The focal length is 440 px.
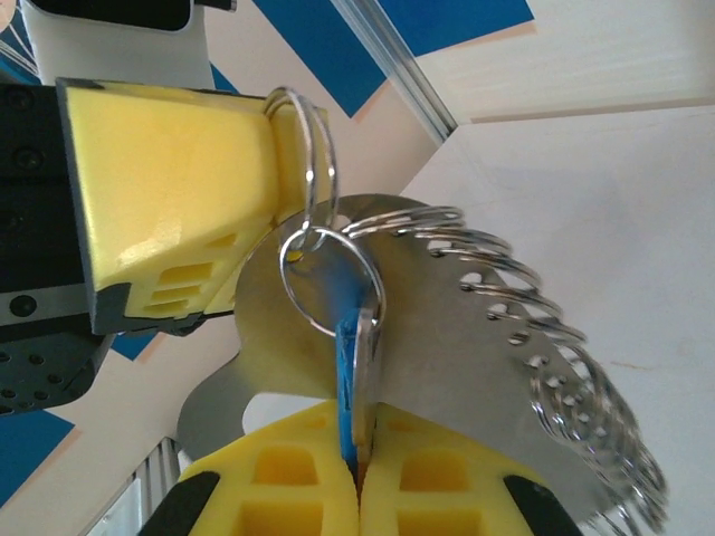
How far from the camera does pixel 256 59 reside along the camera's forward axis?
0.65 m

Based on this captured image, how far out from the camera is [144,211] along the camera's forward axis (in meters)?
0.07

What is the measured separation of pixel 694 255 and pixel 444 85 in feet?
1.65

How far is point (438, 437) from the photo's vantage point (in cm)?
7.5

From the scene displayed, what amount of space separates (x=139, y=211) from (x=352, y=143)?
71.0 centimetres

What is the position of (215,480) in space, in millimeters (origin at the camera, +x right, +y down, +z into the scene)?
(-20, 30, 62)

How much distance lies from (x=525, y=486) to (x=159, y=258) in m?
0.07

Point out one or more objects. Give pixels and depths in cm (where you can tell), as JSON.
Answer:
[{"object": "key", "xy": [349, 363], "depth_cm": 7.2}, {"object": "split ring", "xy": [308, 136]}, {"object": "flat grey keyring", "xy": [446, 335]}, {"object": "small ring", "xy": [292, 294]}]

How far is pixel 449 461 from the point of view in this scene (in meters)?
0.07

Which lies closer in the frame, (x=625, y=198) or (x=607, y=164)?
(x=625, y=198)

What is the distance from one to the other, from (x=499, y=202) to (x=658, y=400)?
0.30 meters

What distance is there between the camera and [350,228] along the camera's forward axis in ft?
0.29

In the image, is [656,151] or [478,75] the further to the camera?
[478,75]

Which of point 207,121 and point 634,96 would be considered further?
point 634,96

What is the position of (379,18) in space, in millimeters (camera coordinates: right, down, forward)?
(38, -396, 691)

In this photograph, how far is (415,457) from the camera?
7.1 centimetres

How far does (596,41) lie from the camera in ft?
1.57

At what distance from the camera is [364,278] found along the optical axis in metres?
0.09
